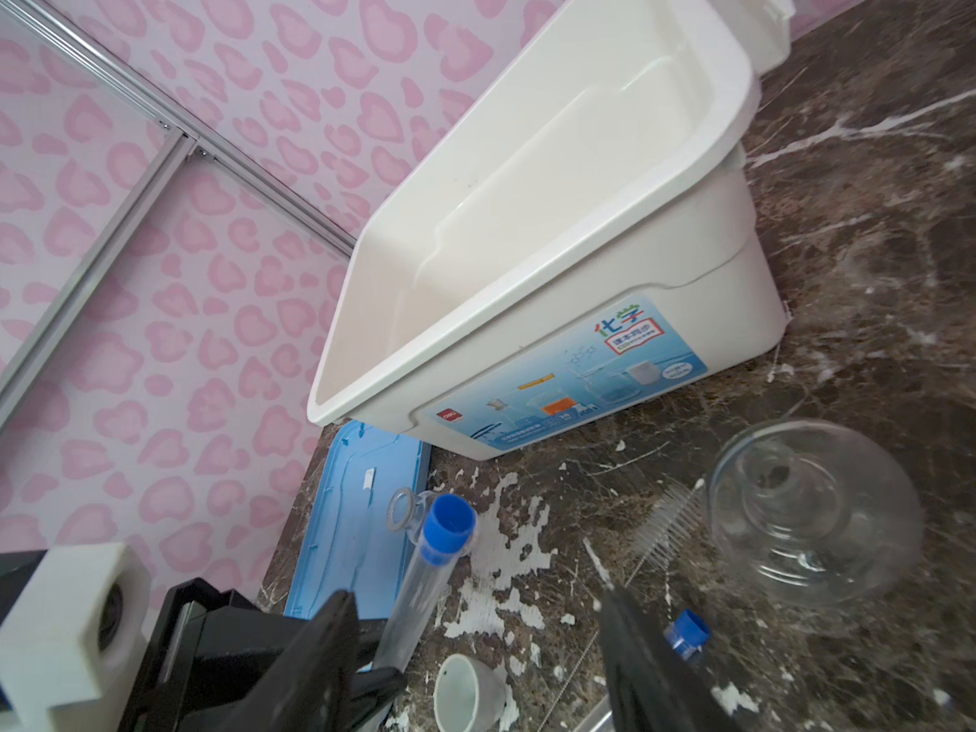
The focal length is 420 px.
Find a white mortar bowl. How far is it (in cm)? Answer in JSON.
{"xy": [466, 696], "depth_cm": 29.3}
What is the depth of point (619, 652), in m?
0.081
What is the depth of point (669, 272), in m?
0.201
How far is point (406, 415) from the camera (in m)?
0.322
